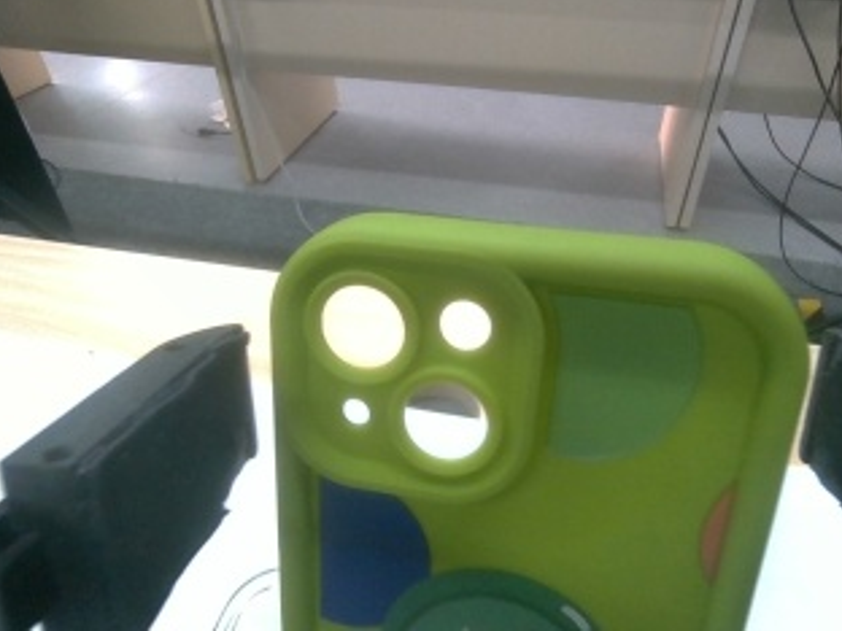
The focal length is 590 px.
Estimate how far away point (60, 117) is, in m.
1.984
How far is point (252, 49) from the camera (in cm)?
143.3
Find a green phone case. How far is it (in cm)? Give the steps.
Pixel: (535, 440)
Edges: (276, 422), (797, 422)
Size in pixels = 797 - 276 = 521 px
True size ≈ 7.5 cm
Distance = focal length * true size / size in pixels = 590 * 7.5 / 521 = 8.5 cm
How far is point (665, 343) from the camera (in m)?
0.083
